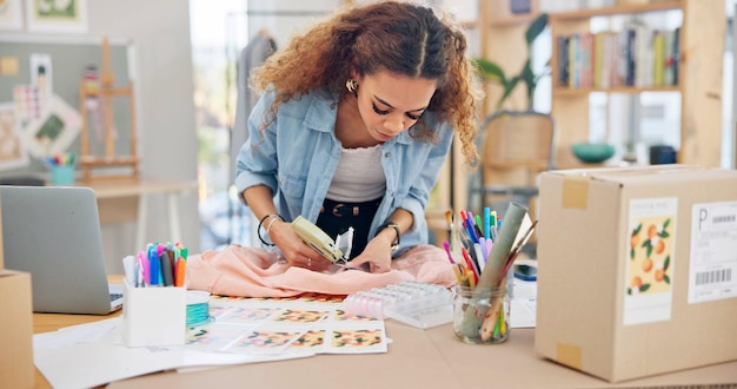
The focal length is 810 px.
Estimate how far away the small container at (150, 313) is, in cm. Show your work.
Edges: (154, 286), (154, 346)
True size: about 8.6 cm
Size in the image = 346 - 286 = 60 px
Depth = focal length * true size / size in the image = 810 * 8.6 / 60 = 116.1 cm
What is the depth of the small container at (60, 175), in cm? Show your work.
Edges: (50, 174), (75, 174)
True size: about 10.7 cm
Size in the image = 75 - 50 = 25 px
Depth = focal length * true size / size in the image = 810 * 10.7 / 25 = 346.7 cm
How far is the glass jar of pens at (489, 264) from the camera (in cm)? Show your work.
Edges: (512, 203), (490, 343)
True size: about 20.8 cm
Size in the image = sqrt((512 - 490)^2 + (343 - 203)^2) = 142 px
Depth = focal length * true size / size in the image = 810 * 20.8 / 142 = 118.6 cm
